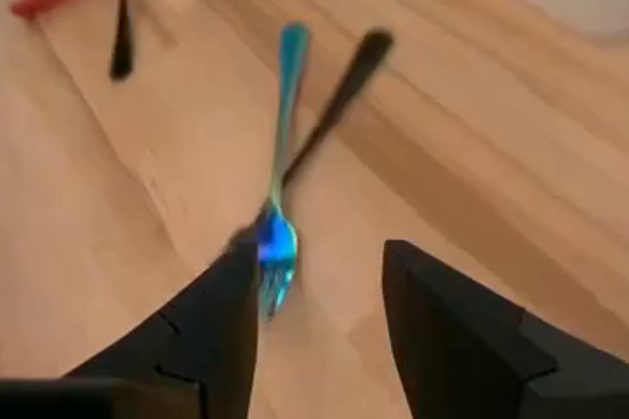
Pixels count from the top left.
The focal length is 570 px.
Compute the lateral displacement of the dark fork near (x=329, y=119) from the center of the fingertips.
Right: 0.8 inches.
Please find the distance between the blue-teal fork near (x=282, y=146) and the gripper's fingertips.
8.6 inches.
Looking at this photo, what's the depth of the dark fork near (x=329, y=119)?
12.7 inches.
